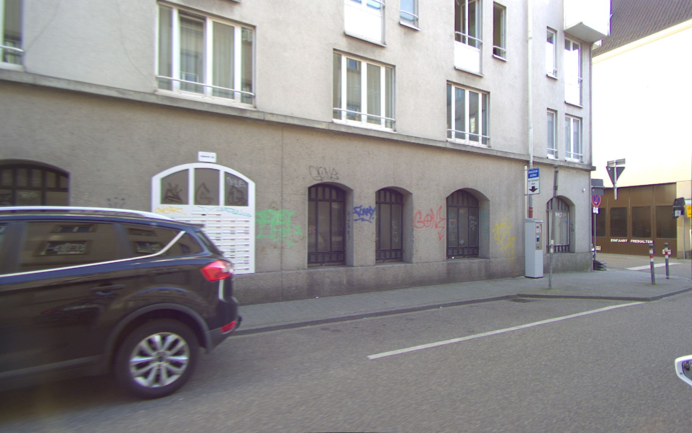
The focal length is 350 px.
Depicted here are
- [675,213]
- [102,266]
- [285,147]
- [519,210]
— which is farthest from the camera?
[675,213]

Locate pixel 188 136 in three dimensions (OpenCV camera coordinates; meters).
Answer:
(-2.84, -1.40, 6.29)

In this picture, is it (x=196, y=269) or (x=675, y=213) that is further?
(x=675, y=213)

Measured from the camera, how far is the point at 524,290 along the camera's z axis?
8468mm

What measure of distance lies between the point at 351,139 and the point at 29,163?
569 cm

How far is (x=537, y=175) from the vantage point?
1008 centimetres

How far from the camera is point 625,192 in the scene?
22.3 meters

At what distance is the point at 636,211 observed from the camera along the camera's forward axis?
21739 millimetres

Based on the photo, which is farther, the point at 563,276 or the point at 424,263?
the point at 563,276

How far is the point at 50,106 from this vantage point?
17.5 feet

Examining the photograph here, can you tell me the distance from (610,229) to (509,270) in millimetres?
21025

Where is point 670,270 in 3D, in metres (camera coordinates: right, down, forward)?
(11.28, 1.73, 12.42)

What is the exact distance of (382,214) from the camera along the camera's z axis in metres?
10.2

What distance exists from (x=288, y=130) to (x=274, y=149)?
52cm

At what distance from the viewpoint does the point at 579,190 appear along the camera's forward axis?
12.7 meters

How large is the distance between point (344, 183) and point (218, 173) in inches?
104

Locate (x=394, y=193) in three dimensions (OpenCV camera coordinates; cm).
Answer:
(118, -64, 918)

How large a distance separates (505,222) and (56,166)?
1057cm

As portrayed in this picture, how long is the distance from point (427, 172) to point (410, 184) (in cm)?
65

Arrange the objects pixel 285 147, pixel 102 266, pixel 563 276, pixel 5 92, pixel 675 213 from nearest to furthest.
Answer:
pixel 102 266, pixel 5 92, pixel 285 147, pixel 563 276, pixel 675 213

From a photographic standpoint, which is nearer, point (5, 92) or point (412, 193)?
point (5, 92)

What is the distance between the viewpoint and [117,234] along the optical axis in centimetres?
332

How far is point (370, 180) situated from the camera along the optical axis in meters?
8.22
